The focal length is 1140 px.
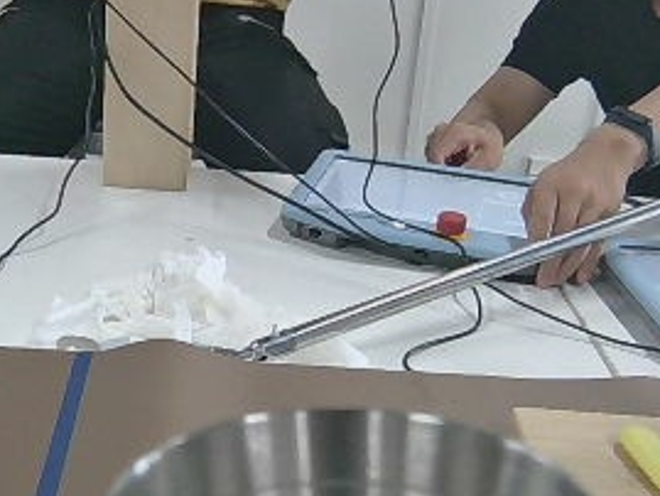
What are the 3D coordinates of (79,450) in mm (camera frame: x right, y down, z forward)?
(-126, 102, 565)

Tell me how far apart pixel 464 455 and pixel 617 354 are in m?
0.756

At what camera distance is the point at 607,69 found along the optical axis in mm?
1512

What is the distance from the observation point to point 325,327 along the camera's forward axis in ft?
3.010

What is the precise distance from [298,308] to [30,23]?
2.477ft

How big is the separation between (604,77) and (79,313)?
87.9cm

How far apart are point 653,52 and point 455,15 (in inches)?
45.91

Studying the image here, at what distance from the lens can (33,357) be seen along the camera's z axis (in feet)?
2.132

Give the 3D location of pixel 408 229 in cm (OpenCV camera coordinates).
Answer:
(7.7, -1.8, 114.2)

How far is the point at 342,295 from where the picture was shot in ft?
3.426

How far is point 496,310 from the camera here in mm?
1048

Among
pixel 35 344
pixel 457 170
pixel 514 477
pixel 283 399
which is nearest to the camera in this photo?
pixel 514 477

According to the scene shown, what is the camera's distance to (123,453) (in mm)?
567

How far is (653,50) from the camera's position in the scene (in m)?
1.452

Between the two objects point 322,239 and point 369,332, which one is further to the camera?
point 322,239

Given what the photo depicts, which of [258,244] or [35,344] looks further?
[258,244]

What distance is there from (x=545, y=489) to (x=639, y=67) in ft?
4.271

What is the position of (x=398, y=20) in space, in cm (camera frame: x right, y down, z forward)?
(15.1, -50.4, 256.3)

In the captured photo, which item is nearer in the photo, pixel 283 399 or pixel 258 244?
pixel 283 399

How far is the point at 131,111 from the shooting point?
123.6 centimetres

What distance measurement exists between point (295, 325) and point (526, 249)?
0.217m

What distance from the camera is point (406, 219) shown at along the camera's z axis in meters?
1.163

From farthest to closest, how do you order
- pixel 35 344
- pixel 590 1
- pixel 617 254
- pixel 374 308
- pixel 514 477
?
pixel 590 1 > pixel 617 254 > pixel 374 308 > pixel 35 344 > pixel 514 477
